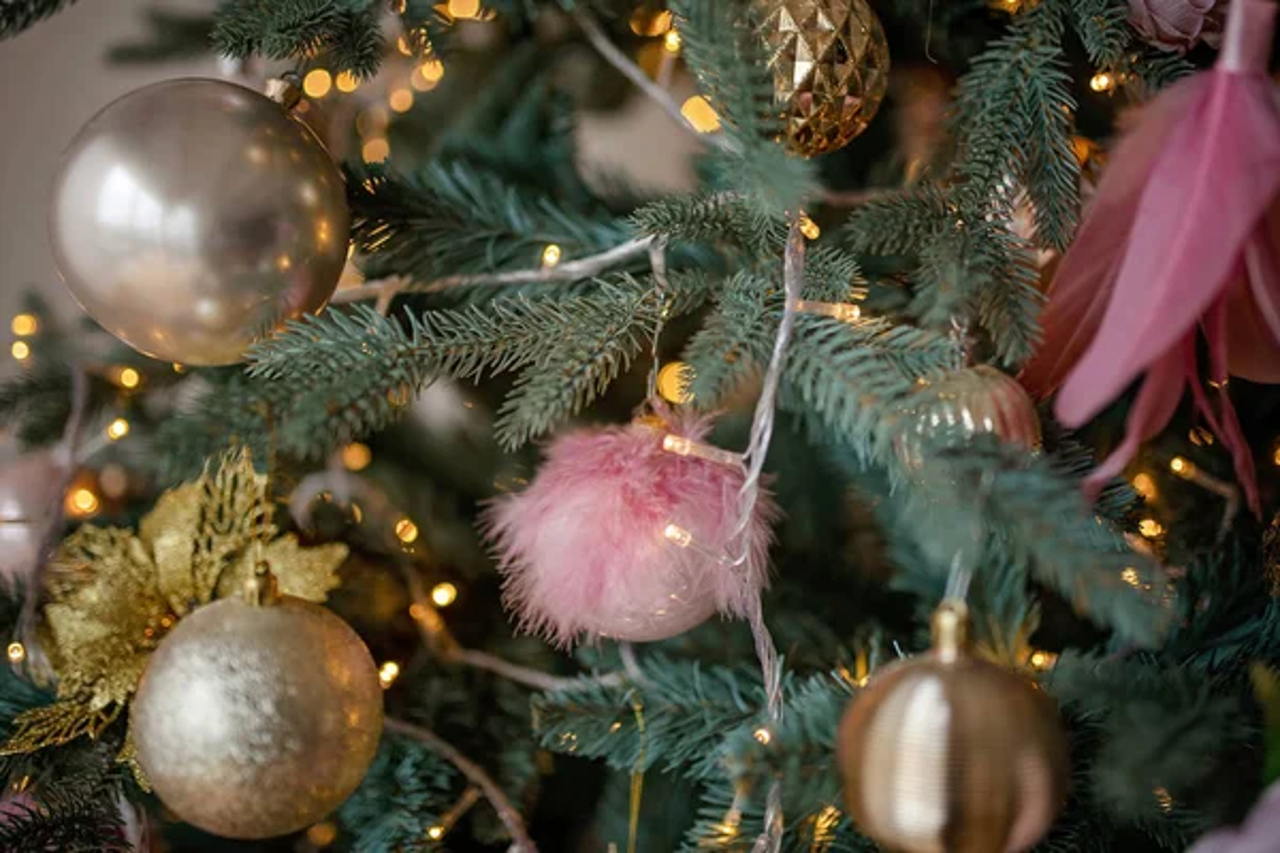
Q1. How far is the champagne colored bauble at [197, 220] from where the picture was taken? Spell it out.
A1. fifty-five centimetres

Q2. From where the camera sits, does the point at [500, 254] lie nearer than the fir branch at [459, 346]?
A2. no

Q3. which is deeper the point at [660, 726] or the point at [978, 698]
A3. the point at [660, 726]

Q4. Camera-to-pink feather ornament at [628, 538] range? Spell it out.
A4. fifty-six centimetres

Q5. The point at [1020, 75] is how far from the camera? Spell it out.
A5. fifty-seven centimetres

